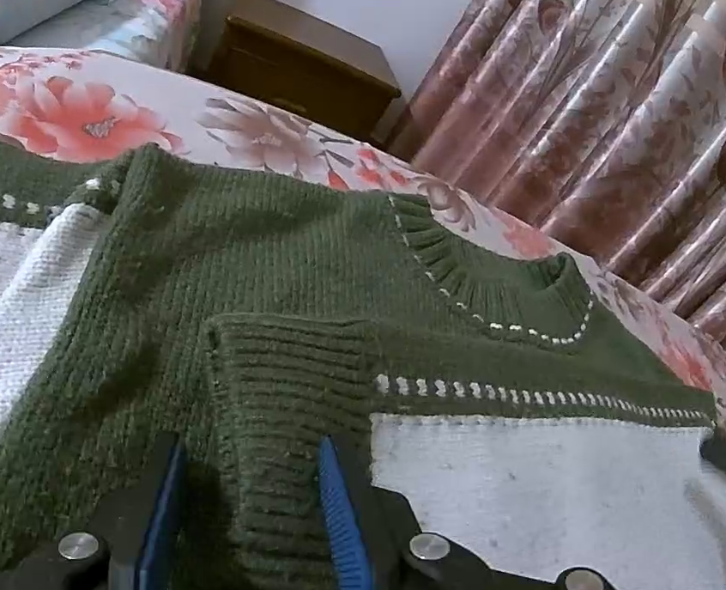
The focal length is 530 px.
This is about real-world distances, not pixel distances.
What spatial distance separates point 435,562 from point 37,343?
0.104m

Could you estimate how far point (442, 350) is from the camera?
0.607ft

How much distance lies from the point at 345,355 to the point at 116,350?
6.6cm

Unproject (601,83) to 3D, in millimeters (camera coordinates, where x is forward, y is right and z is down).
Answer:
(822, 442, -366)

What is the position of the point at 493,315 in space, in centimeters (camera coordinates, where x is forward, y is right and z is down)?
(24.6, 6.2, 0.9)

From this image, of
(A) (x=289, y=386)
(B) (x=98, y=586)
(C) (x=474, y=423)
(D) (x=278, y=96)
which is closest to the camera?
(B) (x=98, y=586)

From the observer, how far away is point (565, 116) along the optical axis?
34.61 inches

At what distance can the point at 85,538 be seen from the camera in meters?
0.069

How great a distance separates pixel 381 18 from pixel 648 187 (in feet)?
3.494

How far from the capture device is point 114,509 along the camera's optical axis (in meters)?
0.079

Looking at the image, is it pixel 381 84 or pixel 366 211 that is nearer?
pixel 366 211

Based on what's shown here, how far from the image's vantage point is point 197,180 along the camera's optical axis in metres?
0.193

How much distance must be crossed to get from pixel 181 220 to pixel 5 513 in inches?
4.56

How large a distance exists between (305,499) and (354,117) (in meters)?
1.318

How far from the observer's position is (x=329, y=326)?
15.9 cm

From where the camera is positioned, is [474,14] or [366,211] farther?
[474,14]

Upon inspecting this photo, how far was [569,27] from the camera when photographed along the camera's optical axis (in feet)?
3.065

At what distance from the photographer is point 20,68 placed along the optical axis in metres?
0.206

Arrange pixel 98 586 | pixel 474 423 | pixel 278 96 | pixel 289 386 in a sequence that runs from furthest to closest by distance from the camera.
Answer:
pixel 278 96 > pixel 474 423 > pixel 289 386 > pixel 98 586

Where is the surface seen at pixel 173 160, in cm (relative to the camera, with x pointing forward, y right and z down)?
(18.7, -7.0, -5.2)

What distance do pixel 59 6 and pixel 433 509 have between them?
0.892 m

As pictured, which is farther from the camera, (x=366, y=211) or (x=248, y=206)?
(x=366, y=211)

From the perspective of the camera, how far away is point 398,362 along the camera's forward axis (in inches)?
6.66
